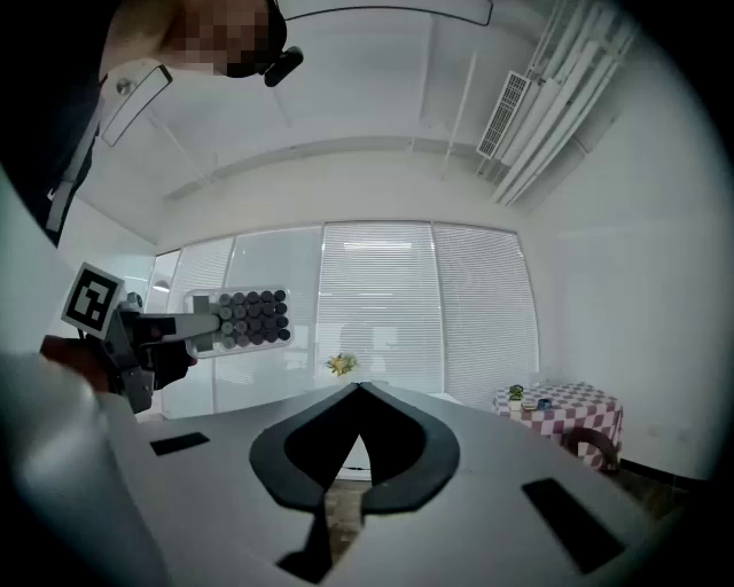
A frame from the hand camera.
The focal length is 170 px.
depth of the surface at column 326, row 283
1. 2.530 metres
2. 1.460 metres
2.

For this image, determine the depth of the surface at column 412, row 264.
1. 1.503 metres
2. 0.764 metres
1.

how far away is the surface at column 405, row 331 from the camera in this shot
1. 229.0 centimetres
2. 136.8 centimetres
2.

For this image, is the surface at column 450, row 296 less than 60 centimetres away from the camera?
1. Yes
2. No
2.

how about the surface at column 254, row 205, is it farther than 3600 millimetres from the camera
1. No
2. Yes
1.

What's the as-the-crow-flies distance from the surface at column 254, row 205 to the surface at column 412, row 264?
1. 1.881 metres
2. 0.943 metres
1.

